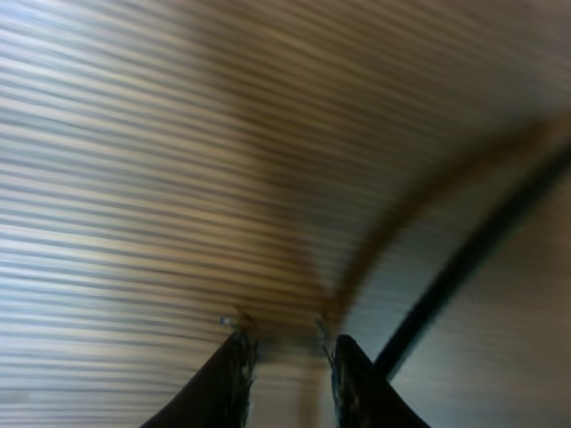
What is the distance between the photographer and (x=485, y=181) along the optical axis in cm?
9.2

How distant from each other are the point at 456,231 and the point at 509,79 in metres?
0.037

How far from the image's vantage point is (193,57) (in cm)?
7.1

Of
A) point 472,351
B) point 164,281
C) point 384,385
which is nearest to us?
point 384,385

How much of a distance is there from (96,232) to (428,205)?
0.244 feet

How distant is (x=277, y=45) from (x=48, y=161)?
48 mm

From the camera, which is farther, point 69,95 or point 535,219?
point 535,219

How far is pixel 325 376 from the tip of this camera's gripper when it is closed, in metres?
0.019

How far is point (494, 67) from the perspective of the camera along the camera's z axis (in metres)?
0.081

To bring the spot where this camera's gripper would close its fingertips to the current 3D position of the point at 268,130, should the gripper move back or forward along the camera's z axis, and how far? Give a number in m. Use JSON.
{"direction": "back", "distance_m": 0.017}

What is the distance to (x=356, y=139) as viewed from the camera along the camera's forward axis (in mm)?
82

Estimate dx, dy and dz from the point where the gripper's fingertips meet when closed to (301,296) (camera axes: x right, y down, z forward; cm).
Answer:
(0.2, -1.4, 0.0)

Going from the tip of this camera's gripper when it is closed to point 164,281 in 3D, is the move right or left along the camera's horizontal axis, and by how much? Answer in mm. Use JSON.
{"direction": "left", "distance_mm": 29}

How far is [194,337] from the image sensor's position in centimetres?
9.5

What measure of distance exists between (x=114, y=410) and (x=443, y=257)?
3.67 inches

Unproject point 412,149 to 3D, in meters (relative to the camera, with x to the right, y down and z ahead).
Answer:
(0.028, -0.014, 0.085)

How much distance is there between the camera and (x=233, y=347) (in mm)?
81

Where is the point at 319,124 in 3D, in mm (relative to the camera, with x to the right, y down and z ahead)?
(7, -19, 80)

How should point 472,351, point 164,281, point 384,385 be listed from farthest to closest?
point 472,351, point 164,281, point 384,385

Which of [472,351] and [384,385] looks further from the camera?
[472,351]

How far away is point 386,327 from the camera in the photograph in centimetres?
10.4

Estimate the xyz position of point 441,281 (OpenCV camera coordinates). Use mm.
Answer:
(42, 18, 101)

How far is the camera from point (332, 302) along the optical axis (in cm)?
9.7

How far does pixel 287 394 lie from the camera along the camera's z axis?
0.353ft

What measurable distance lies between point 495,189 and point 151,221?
0.081 metres
